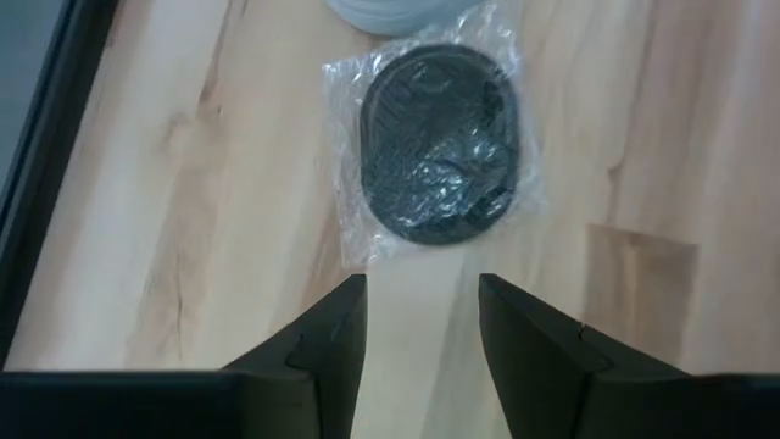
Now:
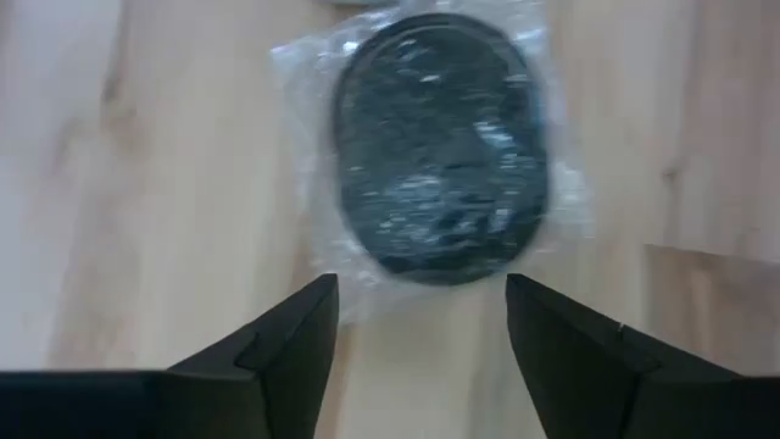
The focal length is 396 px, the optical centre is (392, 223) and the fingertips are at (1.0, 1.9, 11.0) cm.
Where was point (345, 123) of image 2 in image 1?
[370, 123]
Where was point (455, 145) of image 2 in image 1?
[447, 140]
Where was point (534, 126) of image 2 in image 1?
[508, 129]
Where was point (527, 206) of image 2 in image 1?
[498, 189]
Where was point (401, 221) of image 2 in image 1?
[405, 196]
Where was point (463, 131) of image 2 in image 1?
[454, 130]
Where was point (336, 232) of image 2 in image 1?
[358, 202]
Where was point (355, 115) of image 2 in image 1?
[377, 116]
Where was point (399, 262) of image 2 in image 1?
[401, 227]
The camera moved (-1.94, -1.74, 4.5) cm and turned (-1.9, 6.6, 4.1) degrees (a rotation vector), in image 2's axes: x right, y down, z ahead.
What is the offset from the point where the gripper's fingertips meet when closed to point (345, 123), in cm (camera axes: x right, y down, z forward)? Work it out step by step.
Same point in image 1: (370, 123)
Lens distortion: small
With the camera's turn undone = (370, 123) rotated by (1.9, -6.6, -4.1) degrees = (316, 111)
Shift in x = 316 - 345 = -29 px
Pixels from centre = 316 - 392 = -76 px
Depth = (focal length · move right - pixels from centre · move ahead) / shift = (396 · (-1.94) - (-76) · 4.5) / (-29) = (-768.24 - (-342)) / (-29) = -426.24 / (-29) = 14.7 cm
Right of the camera = (x - centre x) · depth / focal length = (345 - 392) · 14.7 / 396 = -1.7 cm
Down from the camera = (y - centre y) · depth / focal length = (123 - 223) · 14.7 / 396 = -3.7 cm
Offset = (right, down, depth) - fingertips = (-1.7, -3.7, 14.7) - (1.0, 1.9, 11.0) = (-2.7, -5.6, 3.7) cm
Would the fingertips close on that exact spot? no
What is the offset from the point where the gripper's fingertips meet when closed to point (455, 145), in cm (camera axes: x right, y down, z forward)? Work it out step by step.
Same point in image 1: (447, 140)
Lens distortion: small
With the camera's turn undone = (447, 140) rotated by (1.9, -6.6, -4.1) degrees = (395, 125)
Shift in x = 395 - 455 = -60 px
Pixels from centre = 395 - 392 = 3 px
Depth = (focal length · move right - pixels from centre · move ahead) / shift = (396 · (-1.94) - 3 · 4.5) / (-60) = (-768.24 - 13.5) / (-60) = -781.74 / (-60) = 13.0 cm
Right of the camera = (x - centre x) · depth / focal length = (455 - 392) · 13.0 / 396 = 2.1 cm
Down from the camera = (y - centre y) · depth / focal length = (145 - 223) · 13.0 / 396 = -2.6 cm
Offset = (right, down, depth) - fingertips = (2.1, -2.6, 13.0) - (1.0, 1.9, 11.0) = (1.1, -4.5, 2.0) cm
Would the fingertips close on that exact spot? no
